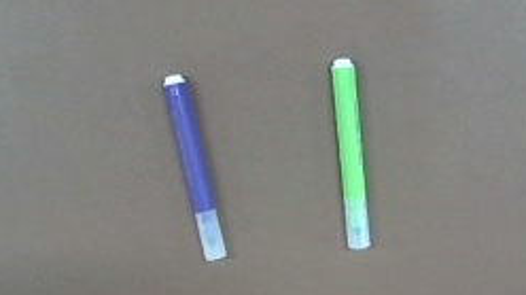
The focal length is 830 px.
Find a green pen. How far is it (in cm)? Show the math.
Position in the image: (340, 73)
Edge pixels: (342, 58), (359, 248)
Apparent size = √((359 − 342)² + (248 − 58)²) = 191 px
Physical size ≈ 13.4 cm
Distance = focal length × physical size / apparent size = 830 × 13.4 / 191 = 58.2 cm
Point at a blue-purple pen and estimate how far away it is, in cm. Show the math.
Position in the image: (177, 88)
Edge pixels: (174, 74), (215, 260)
Apparent size = √((215 − 174)² + (260 − 74)²) = 190 px
Physical size ≈ 13.5 cm
Distance = focal length × physical size / apparent size = 830 × 13.5 / 190 = 59.0 cm
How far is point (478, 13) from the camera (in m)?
0.564
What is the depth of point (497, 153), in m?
0.576
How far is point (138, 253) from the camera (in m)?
0.595
